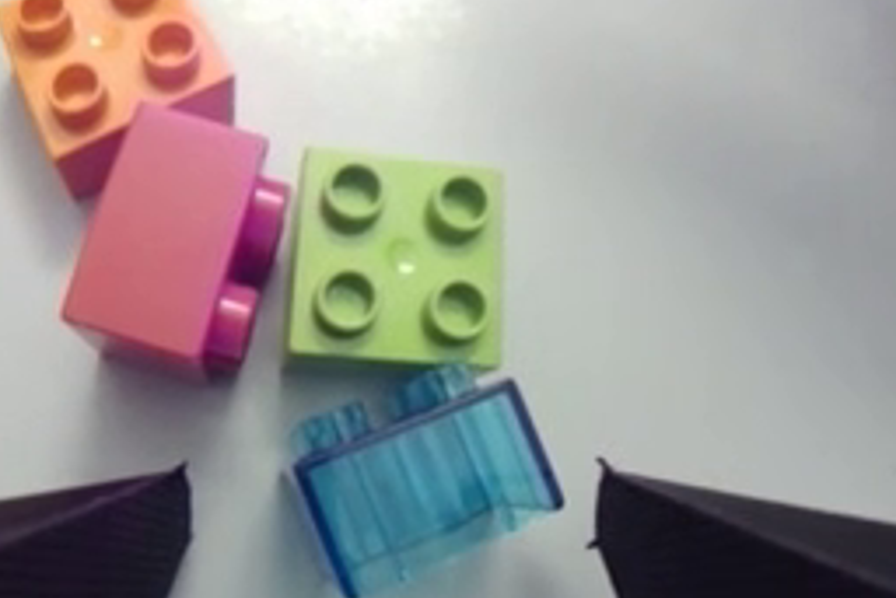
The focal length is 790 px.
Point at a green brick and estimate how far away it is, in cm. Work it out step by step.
Location: (397, 260)
Edge pixels: (294, 254), (497, 263)
Size in pixels = √((497 - 294)² + (263 - 254)²) = 203 px
Physical size ≈ 3.2 cm
Depth = focal length · physical size / size in pixels = 790 · 3.2 / 203 = 12.5 cm
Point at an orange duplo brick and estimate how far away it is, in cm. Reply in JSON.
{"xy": [110, 43], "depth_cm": 11.6}
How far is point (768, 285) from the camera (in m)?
0.15
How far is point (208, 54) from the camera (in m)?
0.12
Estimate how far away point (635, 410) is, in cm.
13.9
